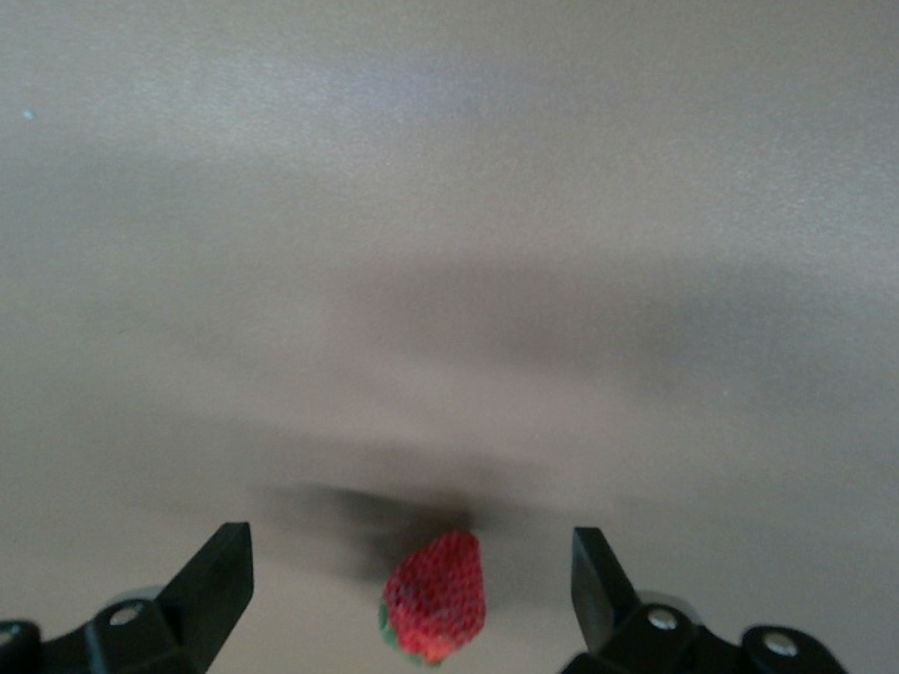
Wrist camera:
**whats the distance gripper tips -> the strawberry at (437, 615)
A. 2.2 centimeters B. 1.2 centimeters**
A

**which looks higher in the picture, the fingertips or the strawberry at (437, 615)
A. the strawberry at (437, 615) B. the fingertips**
B

